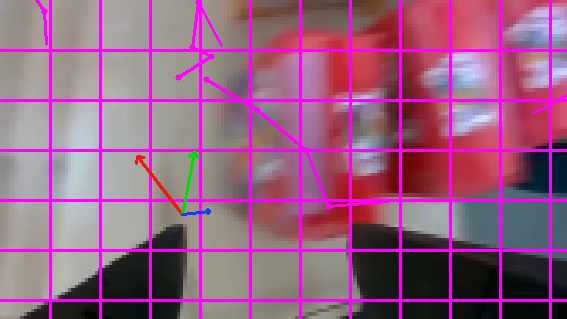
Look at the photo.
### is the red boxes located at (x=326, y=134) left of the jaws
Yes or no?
No.

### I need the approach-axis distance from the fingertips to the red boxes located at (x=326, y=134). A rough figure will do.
4cm ahead.

